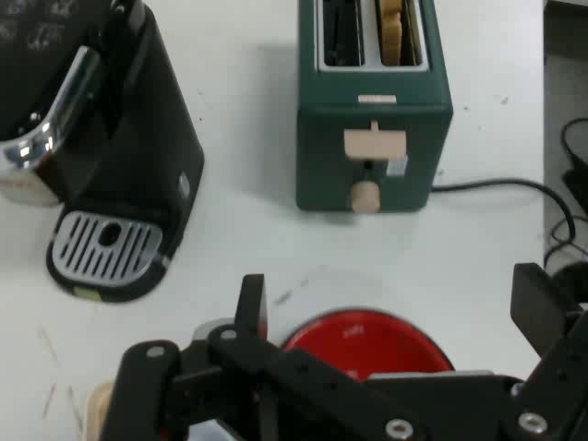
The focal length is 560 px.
The spot at (124, 415) or the spot at (365, 287), farther from camera? -> The spot at (365, 287)
The spot at (88, 34) or the spot at (176, 227), farther from camera? -> The spot at (176, 227)
The spot at (199, 21) or the spot at (155, 280), farther from camera? -> The spot at (199, 21)
Find the depth of the spot at (356, 148). -> 43.9 centimetres
Checking: how far is the spot at (356, 148) from the spot at (176, 227)? -> 20.7 centimetres
